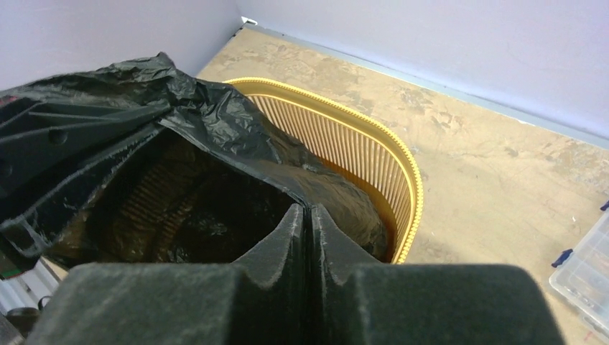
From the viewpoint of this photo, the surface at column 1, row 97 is 18cm away.
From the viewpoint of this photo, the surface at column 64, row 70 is 59cm away.
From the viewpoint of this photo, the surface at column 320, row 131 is 31cm away.
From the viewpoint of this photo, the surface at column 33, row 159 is 15cm away.
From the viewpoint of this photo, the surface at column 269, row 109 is 33cm away.
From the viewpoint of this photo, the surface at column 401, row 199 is 28cm away.
